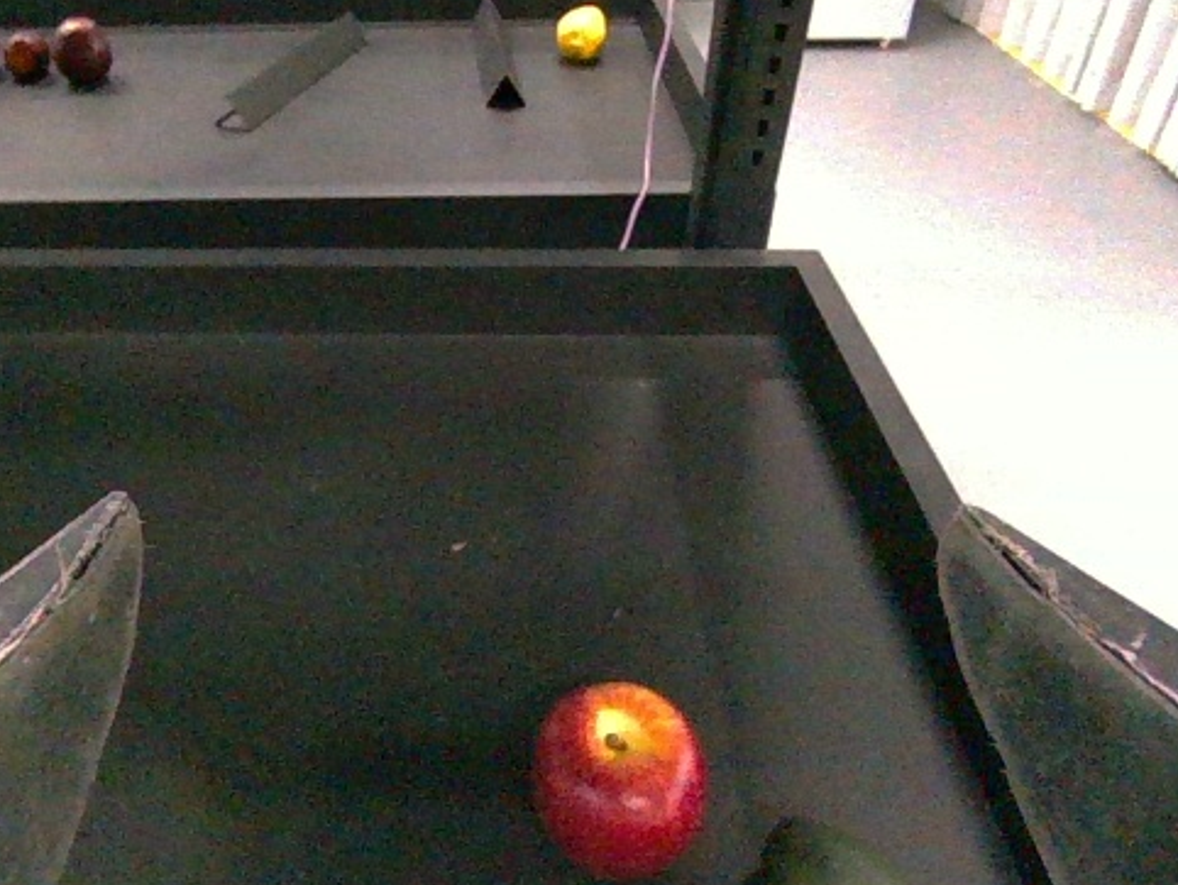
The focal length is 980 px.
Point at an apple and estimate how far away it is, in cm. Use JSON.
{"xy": [621, 773], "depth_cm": 43.8}
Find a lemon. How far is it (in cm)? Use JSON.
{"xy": [585, 30], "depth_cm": 134.0}
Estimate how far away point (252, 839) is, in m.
0.476
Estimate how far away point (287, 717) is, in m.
0.531
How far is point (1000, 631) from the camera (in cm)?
8.9
